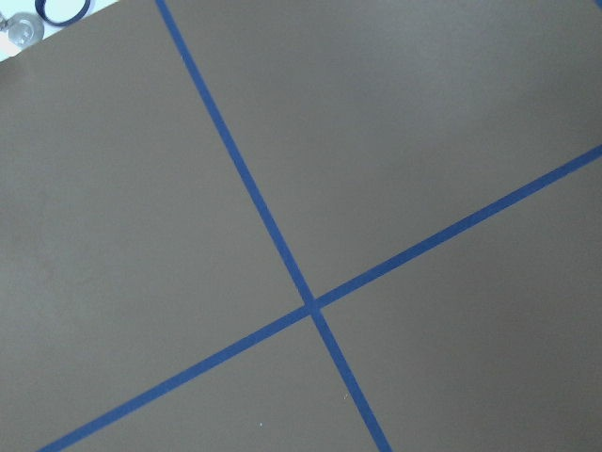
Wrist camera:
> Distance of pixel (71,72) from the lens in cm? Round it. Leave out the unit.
47
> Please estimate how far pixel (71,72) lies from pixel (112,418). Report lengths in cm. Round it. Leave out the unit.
36
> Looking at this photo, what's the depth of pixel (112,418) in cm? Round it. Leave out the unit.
40
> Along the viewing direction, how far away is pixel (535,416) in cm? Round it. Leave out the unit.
37
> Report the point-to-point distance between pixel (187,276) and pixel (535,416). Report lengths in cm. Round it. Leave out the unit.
33
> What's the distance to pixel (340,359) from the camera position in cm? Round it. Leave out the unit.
39
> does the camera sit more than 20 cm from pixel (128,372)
yes
